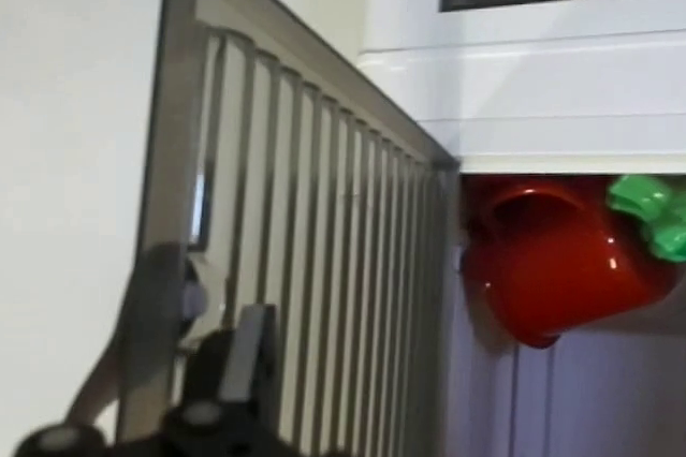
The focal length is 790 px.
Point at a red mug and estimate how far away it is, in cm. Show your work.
Location: (565, 269)
Edge pixels: (495, 319), (611, 211)
Span in pixels = √((611 − 495)² + (319 − 211)²) = 158 px
Physical span ≈ 9.4 cm
Depth = focal length × physical span / span in pixels = 790 × 9.4 / 158 = 47.0 cm
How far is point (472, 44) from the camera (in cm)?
32.8
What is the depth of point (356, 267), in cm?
24.9
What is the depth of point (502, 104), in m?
0.319
